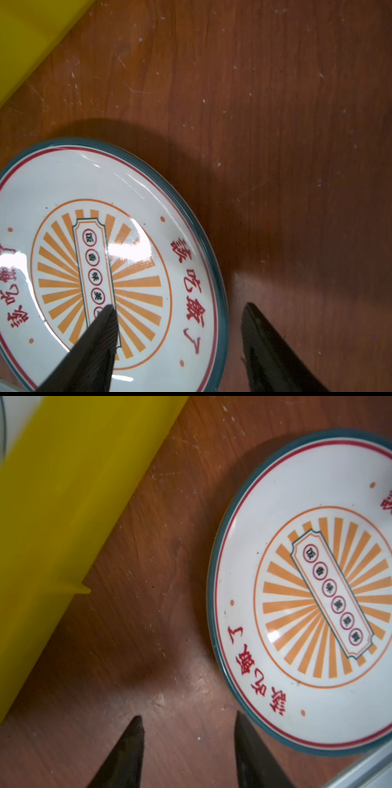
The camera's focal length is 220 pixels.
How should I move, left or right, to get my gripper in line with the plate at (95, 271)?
Left.
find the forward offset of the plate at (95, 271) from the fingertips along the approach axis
5.6 cm.
